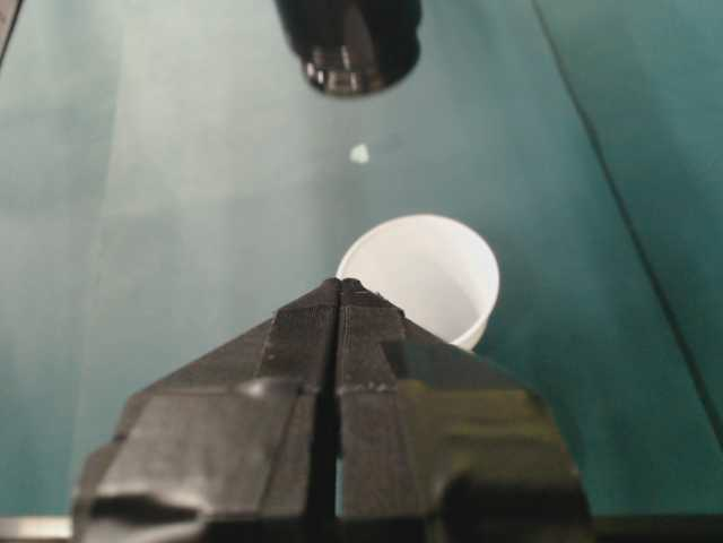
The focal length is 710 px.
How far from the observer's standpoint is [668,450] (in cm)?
34.2

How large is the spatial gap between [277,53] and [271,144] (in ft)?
0.353

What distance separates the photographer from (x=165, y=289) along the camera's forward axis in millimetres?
449

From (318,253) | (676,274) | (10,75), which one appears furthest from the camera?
(10,75)

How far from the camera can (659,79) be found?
0.489m

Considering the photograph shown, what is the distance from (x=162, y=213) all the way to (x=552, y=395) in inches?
11.45

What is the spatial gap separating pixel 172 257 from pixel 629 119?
318mm

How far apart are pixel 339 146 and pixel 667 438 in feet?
0.949

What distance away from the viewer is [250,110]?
0.538 metres

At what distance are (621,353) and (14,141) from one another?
487 millimetres

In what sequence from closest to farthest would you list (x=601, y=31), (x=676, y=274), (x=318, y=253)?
(x=676, y=274), (x=318, y=253), (x=601, y=31)

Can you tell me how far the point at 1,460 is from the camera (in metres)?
0.396

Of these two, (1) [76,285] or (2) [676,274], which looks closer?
(2) [676,274]

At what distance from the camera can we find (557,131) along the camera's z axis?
1.558 feet

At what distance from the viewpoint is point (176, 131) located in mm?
537

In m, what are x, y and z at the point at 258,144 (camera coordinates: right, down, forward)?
(-0.086, -0.117, 0.514)

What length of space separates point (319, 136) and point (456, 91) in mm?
106

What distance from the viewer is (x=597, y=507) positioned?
332 millimetres

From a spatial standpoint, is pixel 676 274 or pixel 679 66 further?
pixel 679 66

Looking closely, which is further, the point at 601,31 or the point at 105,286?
the point at 601,31

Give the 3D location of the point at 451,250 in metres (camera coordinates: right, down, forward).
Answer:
(0.038, -0.028, 0.361)

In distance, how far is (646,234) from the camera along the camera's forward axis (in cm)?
41.6

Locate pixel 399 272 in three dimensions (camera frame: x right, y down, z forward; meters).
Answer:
(0.012, -0.018, 0.380)
